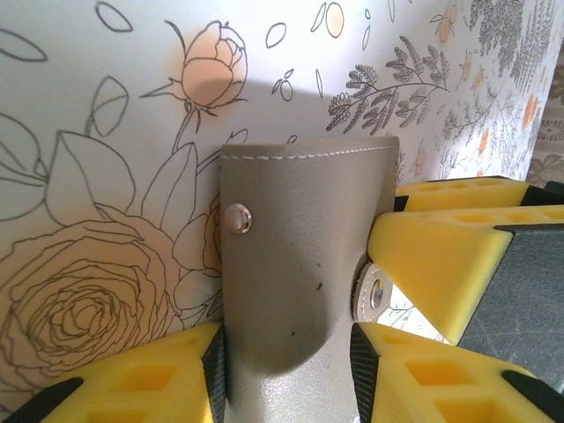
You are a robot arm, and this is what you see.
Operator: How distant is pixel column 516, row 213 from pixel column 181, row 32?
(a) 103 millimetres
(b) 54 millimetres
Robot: (a)
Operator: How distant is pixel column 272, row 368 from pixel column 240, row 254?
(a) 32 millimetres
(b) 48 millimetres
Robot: (a)
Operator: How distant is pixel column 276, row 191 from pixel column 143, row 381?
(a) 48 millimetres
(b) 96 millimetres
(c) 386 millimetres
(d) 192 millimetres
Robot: (a)
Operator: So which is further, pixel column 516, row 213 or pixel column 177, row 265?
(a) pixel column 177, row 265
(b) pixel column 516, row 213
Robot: (b)
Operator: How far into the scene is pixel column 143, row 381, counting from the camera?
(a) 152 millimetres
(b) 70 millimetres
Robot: (b)
